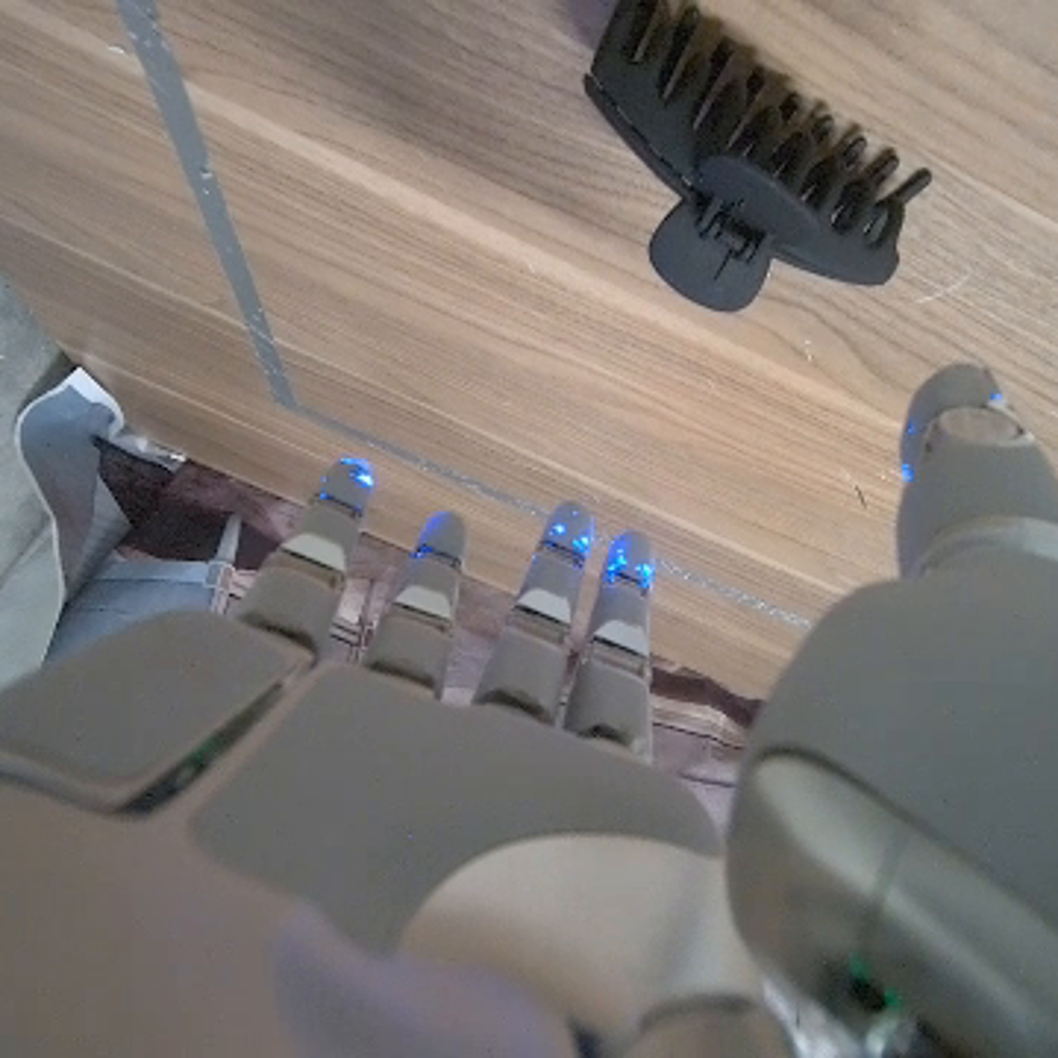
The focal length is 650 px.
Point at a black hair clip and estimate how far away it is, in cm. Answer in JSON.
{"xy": [780, 177], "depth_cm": 17.4}
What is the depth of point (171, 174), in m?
0.325
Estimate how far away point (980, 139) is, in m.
0.191
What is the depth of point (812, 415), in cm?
32.0
